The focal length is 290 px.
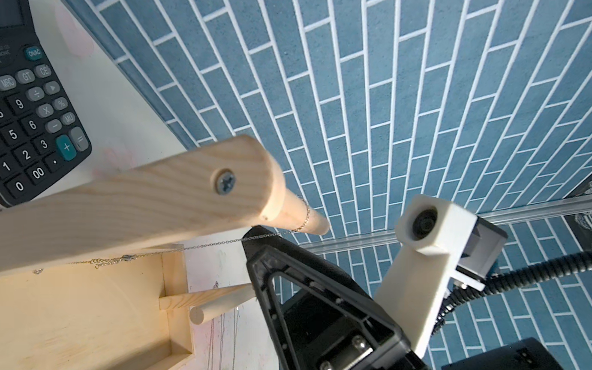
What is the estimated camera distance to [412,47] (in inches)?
18.23

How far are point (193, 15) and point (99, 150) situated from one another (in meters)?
0.194

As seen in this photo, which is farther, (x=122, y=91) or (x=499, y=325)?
(x=499, y=325)

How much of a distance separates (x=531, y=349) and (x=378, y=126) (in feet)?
1.525

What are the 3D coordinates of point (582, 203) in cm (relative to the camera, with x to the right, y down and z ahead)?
(72.4, 5.1, 86.9)

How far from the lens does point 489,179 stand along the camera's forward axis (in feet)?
2.584

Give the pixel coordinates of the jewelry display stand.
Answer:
(71, 220)

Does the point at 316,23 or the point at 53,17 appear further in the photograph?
the point at 316,23

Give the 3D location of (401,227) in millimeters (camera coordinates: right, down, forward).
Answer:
(64, 27, 192)

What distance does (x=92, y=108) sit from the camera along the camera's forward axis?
327 mm

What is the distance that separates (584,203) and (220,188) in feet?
3.569

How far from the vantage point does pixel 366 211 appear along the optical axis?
34.28 inches

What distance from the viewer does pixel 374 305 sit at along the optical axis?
15.2cm

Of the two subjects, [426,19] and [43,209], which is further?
[426,19]

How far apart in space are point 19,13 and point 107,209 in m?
0.279

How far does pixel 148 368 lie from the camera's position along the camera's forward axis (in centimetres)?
31.4

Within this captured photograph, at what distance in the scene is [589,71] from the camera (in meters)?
0.551

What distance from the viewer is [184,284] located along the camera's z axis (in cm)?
37.7
